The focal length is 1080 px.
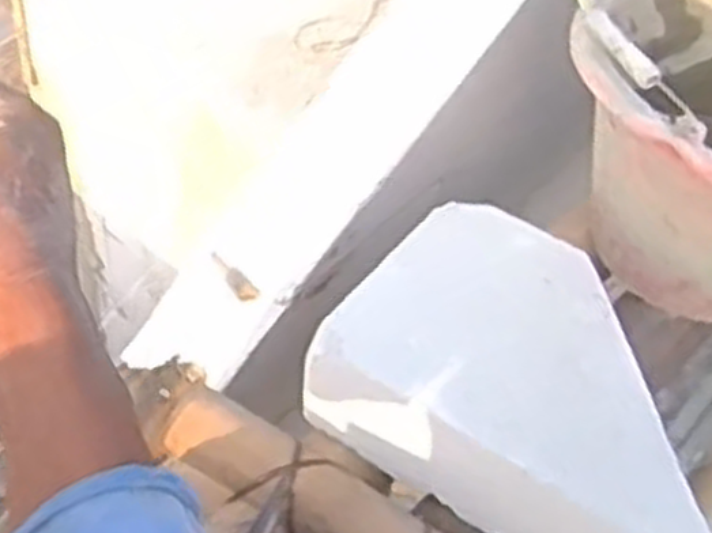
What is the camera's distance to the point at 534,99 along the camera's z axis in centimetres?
108.0

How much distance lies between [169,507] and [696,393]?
150.6 cm

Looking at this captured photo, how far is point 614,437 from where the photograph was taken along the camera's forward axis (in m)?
0.706

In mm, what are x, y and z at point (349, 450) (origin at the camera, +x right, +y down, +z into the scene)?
(-5, 142, 816)

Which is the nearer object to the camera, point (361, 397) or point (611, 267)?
point (361, 397)

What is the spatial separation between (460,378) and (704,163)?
0.229 metres

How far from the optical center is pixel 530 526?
2.409 feet

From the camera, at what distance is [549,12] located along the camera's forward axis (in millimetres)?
965

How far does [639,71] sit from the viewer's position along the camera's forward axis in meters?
0.790

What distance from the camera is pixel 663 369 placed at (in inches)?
36.85

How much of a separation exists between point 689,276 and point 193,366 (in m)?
0.412

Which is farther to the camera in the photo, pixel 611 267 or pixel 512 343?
pixel 611 267

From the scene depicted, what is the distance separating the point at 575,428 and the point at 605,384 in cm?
4.3

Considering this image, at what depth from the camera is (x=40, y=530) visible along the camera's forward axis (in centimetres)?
33.9

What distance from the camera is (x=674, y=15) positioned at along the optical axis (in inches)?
37.15

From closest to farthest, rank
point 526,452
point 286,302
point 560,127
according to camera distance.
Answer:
point 526,452 < point 286,302 < point 560,127

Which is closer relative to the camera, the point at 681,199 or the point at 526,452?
the point at 526,452

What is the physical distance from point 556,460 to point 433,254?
0.617 feet

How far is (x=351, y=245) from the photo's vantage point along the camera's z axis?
0.953 m

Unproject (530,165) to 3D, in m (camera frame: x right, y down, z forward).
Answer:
(0.187, -0.107, 1.196)

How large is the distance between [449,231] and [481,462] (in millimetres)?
188

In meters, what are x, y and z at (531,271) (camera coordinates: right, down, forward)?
(0.128, 0.005, 0.804)

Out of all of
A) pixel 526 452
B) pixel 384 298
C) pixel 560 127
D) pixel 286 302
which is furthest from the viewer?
pixel 560 127
